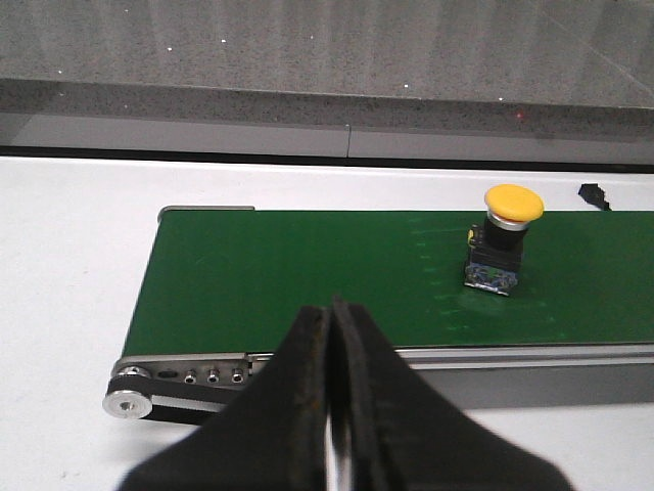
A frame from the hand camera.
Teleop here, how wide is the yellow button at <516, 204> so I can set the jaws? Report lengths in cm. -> Around 3.7cm, I'd say.
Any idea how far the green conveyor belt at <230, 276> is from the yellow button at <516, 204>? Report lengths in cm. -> approx 20.8cm
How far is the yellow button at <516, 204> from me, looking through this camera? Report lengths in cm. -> I'd estimate 34.3cm.
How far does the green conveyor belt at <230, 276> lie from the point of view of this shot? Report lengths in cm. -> It's about 36.7cm away.
